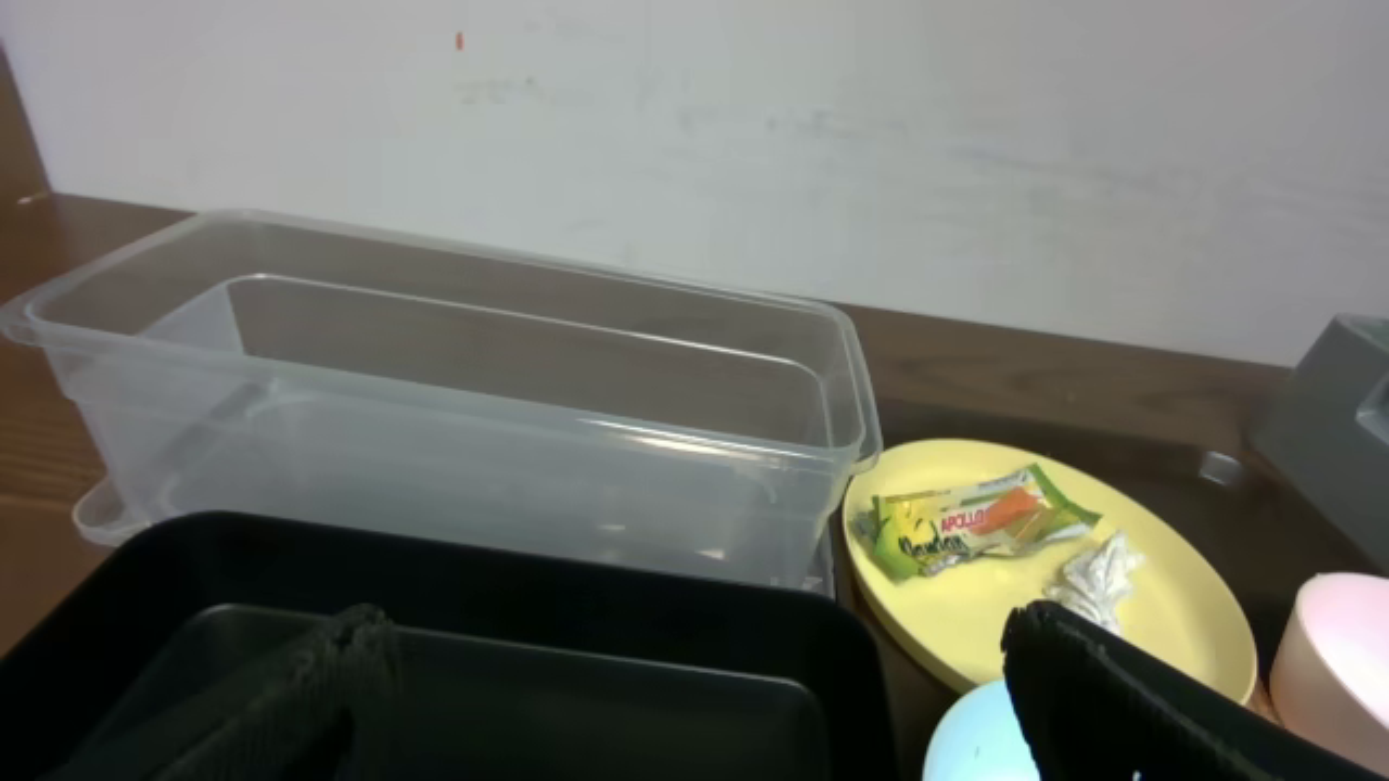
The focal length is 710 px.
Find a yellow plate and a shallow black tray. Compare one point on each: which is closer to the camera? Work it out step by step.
Yellow plate: pixel (943, 610), depth ≈ 32.6 cm
Shallow black tray: pixel (595, 671), depth ≈ 27.4 cm
Compare the depths: 27.4 < 32.6
Answer: shallow black tray
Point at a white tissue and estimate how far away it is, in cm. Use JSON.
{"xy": [1092, 586], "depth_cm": 33.7}
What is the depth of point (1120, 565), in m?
0.35
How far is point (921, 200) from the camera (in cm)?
57.3
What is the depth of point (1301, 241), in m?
0.58
